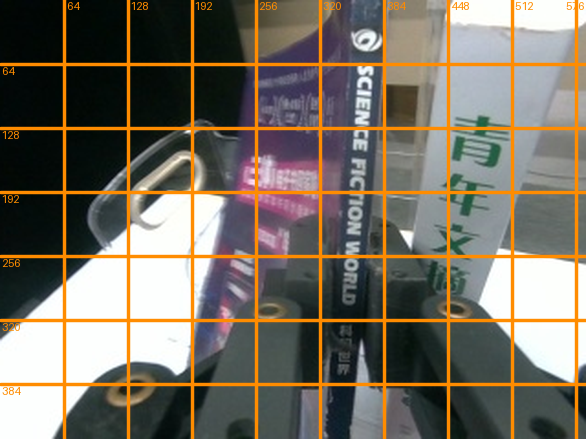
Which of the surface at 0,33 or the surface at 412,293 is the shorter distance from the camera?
the surface at 412,293

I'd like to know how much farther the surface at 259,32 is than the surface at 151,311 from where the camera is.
125.6 cm

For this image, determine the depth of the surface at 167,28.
129.7 cm

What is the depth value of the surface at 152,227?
31.9 cm

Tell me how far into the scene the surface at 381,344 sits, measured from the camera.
7.8 cm

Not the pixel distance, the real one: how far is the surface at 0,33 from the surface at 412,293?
130.0 cm

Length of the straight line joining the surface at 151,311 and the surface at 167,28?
118.6 cm

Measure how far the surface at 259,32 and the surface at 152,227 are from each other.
153.5 cm

